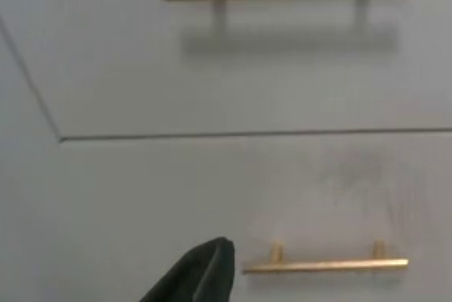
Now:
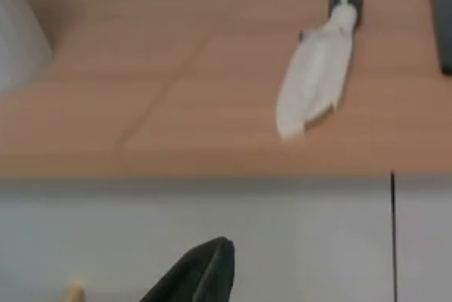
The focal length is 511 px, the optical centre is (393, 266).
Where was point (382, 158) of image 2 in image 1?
out of view
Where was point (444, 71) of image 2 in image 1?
out of view
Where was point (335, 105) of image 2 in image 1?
out of view
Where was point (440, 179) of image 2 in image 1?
out of view
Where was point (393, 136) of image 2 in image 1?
out of view
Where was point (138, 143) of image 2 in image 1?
out of view
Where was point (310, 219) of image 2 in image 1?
out of view
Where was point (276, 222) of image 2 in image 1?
out of view
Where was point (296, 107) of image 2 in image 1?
out of view
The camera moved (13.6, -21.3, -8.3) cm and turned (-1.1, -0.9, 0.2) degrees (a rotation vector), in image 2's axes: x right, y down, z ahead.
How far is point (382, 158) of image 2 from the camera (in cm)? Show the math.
Match in image 1: out of view, so can't triangulate
Depth ≈ 30.5 cm
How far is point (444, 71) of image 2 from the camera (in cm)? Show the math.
Match in image 1: out of view, so can't triangulate
Depth ≈ 36.3 cm
